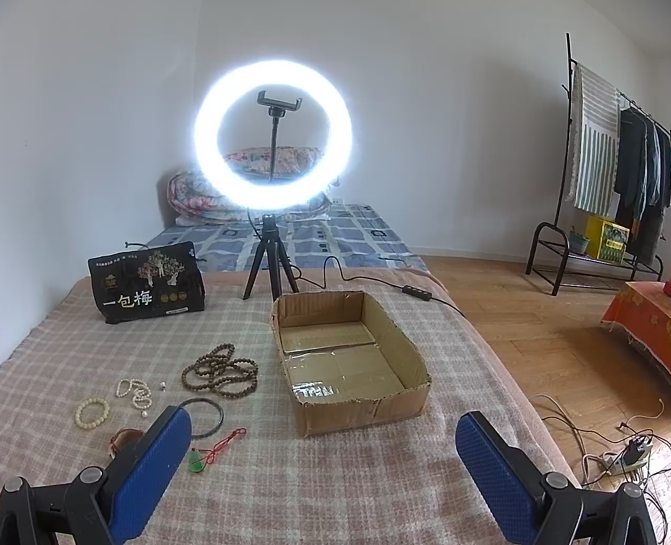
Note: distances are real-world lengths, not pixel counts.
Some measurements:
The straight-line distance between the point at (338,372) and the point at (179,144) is 148.6 cm.
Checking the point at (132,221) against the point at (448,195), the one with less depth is the point at (132,221).
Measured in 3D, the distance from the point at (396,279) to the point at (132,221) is 96.0 cm.
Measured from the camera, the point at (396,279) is 79.4 cm away.
